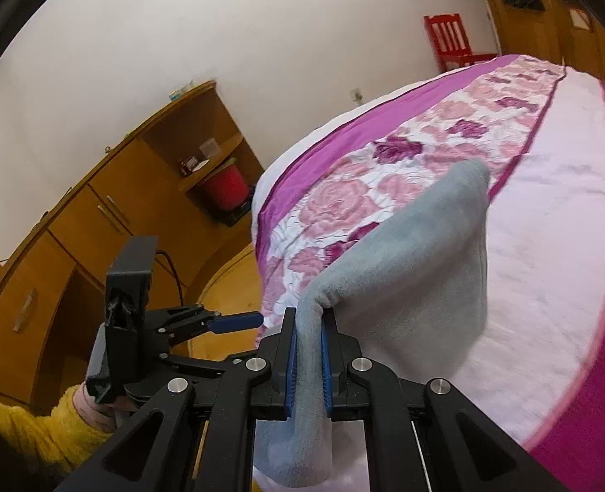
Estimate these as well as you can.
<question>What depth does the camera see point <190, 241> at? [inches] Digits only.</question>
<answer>44.8</answer>
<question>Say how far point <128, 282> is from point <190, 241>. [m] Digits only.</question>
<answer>1.101</answer>
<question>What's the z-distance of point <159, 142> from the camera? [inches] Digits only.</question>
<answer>38.8</answer>
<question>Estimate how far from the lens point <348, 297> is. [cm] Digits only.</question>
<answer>11.0</answer>
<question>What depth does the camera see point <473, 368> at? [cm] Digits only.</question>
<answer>16.3</answer>
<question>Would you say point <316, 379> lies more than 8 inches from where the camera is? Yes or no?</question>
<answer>No.</answer>
